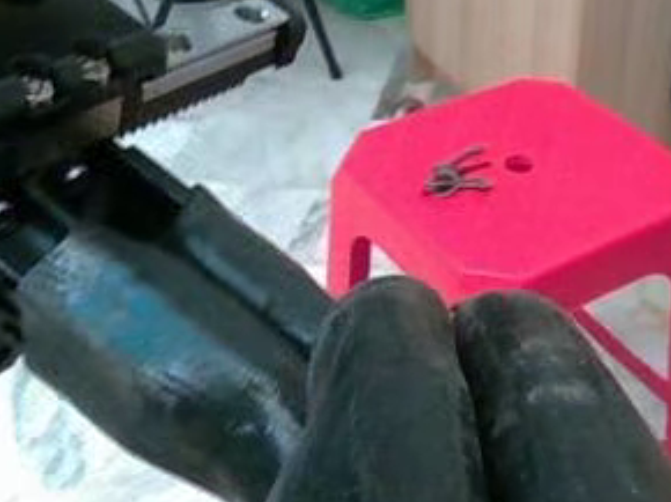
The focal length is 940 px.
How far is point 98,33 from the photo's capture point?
13.4 cm

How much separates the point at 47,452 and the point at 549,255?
2.245ft

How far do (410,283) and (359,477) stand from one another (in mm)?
31

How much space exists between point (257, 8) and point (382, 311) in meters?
0.099

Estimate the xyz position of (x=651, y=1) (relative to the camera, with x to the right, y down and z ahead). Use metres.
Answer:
(0.391, -0.311, 1.130)

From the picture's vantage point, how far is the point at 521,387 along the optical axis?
0.071m

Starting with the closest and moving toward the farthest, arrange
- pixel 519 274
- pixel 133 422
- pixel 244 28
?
pixel 133 422 → pixel 244 28 → pixel 519 274

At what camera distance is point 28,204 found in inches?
5.24

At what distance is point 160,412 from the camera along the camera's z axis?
0.122 metres

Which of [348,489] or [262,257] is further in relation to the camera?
[262,257]

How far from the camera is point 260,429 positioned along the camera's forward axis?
118mm

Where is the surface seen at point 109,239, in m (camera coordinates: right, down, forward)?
(-0.031, -0.002, 0.132)

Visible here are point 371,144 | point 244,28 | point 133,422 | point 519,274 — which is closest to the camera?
point 133,422

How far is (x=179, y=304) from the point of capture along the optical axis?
12.7 cm

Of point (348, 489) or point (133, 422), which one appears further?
point (133, 422)

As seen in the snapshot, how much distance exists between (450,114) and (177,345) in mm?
777

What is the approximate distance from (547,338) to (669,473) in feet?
0.056

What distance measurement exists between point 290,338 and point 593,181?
0.688 meters

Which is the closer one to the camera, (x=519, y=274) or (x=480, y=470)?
(x=480, y=470)

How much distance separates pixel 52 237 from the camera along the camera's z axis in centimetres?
13.3

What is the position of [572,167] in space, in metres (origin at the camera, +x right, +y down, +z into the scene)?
(0.205, -0.073, 0.793)

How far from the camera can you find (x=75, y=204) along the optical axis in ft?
0.447

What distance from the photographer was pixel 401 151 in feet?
2.774
